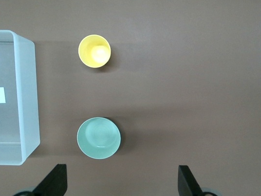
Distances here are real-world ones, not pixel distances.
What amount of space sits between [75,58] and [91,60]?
46 millimetres

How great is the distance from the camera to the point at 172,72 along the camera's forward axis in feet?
1.716

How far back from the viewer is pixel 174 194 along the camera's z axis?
1.914ft

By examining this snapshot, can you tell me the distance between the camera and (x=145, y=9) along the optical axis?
0.500 metres

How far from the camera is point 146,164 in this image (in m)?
0.569

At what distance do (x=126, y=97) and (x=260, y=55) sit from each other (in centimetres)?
39.2

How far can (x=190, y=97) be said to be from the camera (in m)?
0.532

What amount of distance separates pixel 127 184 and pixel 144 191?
0.187 ft

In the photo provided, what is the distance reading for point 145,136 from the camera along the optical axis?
1.819 ft

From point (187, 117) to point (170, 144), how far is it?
0.095 metres

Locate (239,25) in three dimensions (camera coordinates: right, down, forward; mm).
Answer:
(297, -197, 500)

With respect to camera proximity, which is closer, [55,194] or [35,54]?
[55,194]

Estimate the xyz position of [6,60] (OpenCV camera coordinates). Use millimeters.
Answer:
(-338, -103, 516)

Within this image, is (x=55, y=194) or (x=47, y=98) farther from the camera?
(x=47, y=98)

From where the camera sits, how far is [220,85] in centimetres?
52.4

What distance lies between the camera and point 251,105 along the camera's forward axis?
20.92 inches
